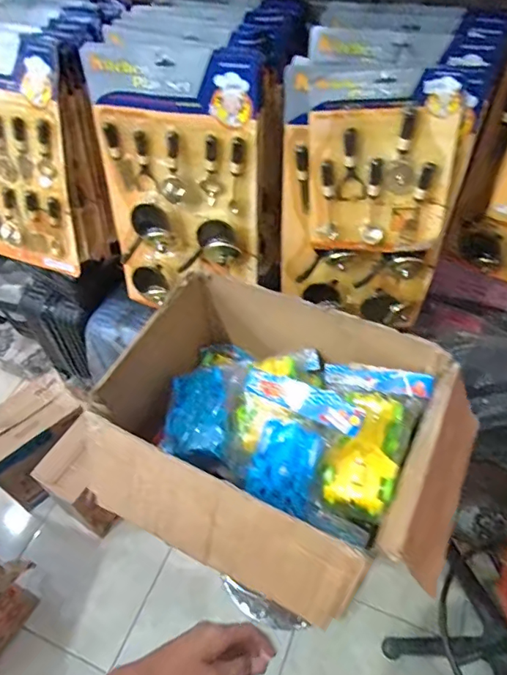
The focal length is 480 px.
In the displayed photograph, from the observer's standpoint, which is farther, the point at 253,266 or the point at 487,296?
the point at 487,296

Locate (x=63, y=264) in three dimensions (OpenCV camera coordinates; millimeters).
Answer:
(-399, -153, 1018)

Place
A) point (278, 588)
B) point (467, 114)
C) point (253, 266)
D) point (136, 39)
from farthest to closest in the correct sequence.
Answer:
point (253, 266) > point (136, 39) > point (467, 114) > point (278, 588)

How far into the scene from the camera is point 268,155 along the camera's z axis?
0.866 meters

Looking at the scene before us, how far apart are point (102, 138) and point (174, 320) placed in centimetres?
34.0

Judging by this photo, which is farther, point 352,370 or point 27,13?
point 27,13

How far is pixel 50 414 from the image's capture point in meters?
1.357

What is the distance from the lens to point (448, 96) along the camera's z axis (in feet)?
2.164

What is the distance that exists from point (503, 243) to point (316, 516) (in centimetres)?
63.2

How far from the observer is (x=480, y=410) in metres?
1.085

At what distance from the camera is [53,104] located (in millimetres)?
816

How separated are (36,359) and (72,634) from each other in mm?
869

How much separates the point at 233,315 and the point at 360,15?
515 millimetres

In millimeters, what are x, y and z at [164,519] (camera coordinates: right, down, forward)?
(-116, 237, 630)

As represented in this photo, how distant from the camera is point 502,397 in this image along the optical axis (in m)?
1.078

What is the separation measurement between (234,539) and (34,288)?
1074mm

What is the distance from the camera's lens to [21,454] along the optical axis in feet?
4.357

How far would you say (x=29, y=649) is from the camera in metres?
1.184

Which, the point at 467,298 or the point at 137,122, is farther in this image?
the point at 467,298

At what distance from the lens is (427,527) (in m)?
0.574

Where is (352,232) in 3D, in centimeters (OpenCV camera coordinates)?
(16.7, -17.8, 82.2)

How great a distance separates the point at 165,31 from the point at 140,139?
0.566 feet

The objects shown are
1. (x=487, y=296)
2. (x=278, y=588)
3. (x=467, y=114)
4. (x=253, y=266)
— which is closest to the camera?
(x=278, y=588)
